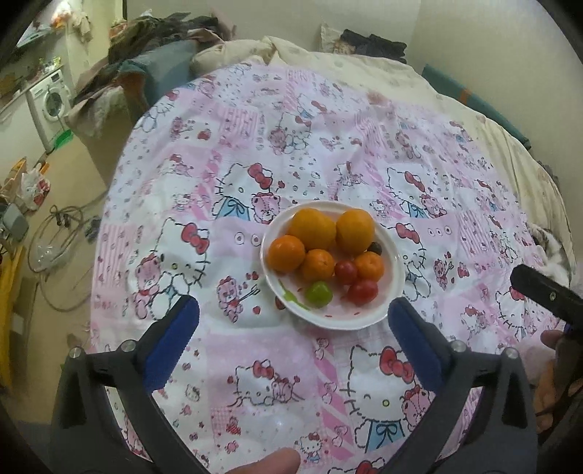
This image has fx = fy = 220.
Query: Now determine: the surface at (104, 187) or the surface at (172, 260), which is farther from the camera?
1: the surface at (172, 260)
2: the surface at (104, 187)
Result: 2
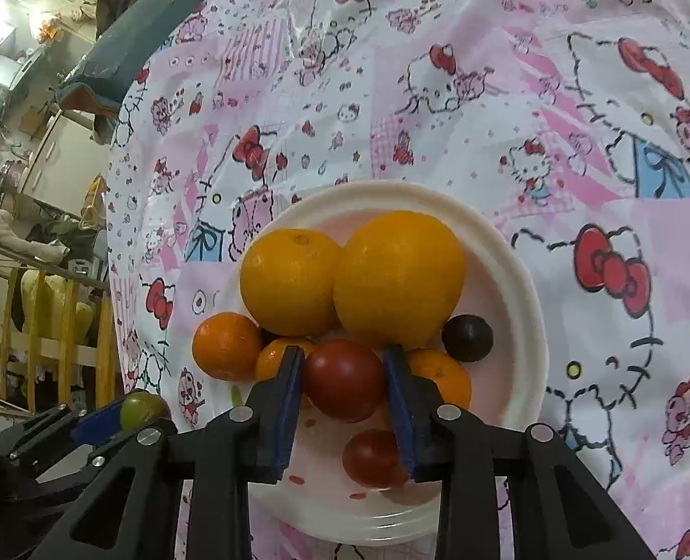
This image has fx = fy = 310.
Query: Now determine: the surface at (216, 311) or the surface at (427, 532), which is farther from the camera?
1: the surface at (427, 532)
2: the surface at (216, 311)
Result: 2
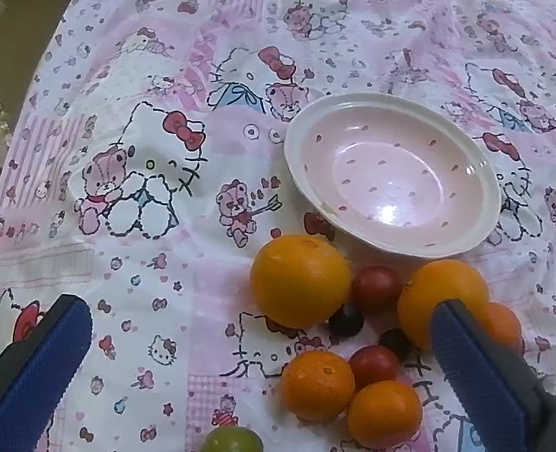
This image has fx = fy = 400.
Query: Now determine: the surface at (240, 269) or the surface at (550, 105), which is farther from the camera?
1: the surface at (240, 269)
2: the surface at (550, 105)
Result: 2
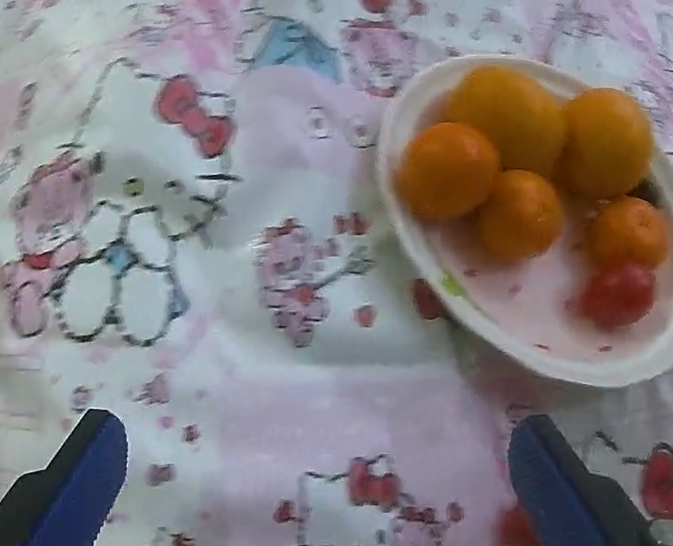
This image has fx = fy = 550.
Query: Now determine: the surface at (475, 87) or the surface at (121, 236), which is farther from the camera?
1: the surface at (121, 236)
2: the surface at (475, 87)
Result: 2
